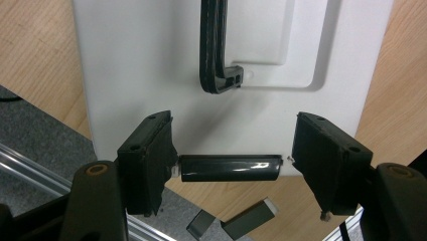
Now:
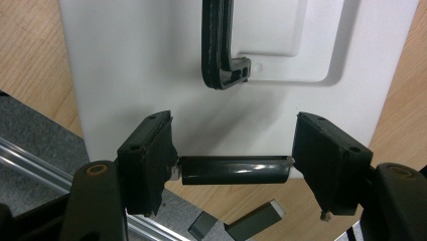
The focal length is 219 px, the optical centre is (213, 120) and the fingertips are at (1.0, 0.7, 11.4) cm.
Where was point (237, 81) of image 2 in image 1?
[230, 86]
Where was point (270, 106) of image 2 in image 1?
[261, 109]
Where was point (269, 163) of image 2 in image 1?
[262, 161]
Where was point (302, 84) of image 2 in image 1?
[290, 90]
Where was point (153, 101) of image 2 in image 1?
[154, 103]
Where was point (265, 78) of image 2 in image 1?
[256, 84]
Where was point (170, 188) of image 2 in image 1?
[170, 186]
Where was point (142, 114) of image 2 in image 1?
[142, 114]
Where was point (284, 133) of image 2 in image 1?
[273, 133]
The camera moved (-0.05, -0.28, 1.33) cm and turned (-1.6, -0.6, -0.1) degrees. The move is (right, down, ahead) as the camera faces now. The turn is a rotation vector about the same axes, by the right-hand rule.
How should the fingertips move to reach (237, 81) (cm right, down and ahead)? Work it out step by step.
In image 1: (230, 86)
Lens distortion: small
With the camera's turn undone = (230, 86) rotated by (1.6, 0.6, 0.1) degrees = (232, 80)
Shift in x = 232 - 237 = -5 px, too small to triangulate
Depth by eye ≈ 9.7 cm
Right of the camera = (x - centre x) · depth / focal length = (237 - 213) · 9.7 / 219 = 1.1 cm
Down from the camera = (y - centre y) · depth / focal length = (81 - 120) · 9.7 / 219 = -1.7 cm
Offset = (right, down, depth) - fingertips = (1.1, -1.7, 9.7) - (1.0, 0.7, 11.4) = (0.1, -2.4, -1.7) cm
Would the fingertips close on that exact spot? no
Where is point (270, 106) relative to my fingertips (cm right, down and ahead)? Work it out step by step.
In image 1: (261, 109)
Lens distortion: small
With the camera's turn undone = (261, 109) rotated by (1.6, 0.6, 0.1) degrees = (264, 103)
Shift in x = 264 - 270 = -6 px, too small to triangulate
Depth by eye ≈ 12.5 cm
Right of the camera = (x - centre x) · depth / focal length = (270 - 213) · 12.5 / 219 = 3.3 cm
Down from the camera = (y - centre y) · depth / focal length = (106 - 120) · 12.5 / 219 = -0.8 cm
Offset = (right, down, depth) - fingertips = (3.3, -0.8, 12.5) - (1.0, 0.7, 11.4) = (2.3, -1.5, 1.1) cm
Would the fingertips close on that exact spot? no
